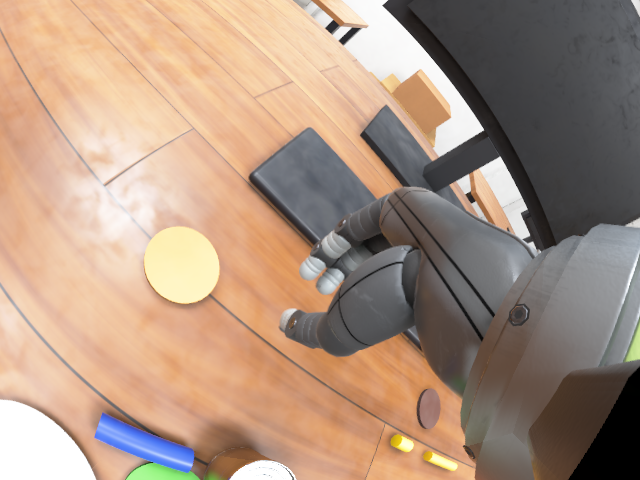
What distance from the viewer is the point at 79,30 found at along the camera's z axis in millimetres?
227

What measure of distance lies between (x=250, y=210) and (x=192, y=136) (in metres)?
0.120

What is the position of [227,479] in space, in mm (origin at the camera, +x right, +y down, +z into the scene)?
(-71, 183, 156)

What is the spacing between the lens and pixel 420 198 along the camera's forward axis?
0.311 ft

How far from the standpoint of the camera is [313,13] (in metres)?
2.324

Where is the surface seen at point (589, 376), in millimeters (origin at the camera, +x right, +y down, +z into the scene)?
(23, 12, 15)

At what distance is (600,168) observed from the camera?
0.429 m

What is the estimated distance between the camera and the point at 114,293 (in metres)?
0.198

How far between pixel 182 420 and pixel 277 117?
0.429 metres

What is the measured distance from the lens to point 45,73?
0.614ft

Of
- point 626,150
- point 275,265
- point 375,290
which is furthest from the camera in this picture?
point 626,150

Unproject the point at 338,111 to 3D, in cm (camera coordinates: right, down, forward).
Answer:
(4.0, -27.7, 57.1)

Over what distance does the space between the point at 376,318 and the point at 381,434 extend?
34.8cm

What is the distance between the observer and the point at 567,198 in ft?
1.700

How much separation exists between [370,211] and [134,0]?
58.7 centimetres

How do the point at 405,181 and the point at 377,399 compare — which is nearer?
the point at 377,399

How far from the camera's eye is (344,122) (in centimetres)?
56.7

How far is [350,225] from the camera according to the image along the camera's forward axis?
140 millimetres

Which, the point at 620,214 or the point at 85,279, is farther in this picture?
the point at 620,214

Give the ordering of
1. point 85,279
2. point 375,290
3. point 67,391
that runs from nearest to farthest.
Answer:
point 375,290 < point 67,391 < point 85,279

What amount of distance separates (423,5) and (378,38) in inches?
98.59

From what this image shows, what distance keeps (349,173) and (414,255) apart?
0.404 metres

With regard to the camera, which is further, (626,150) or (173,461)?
(626,150)
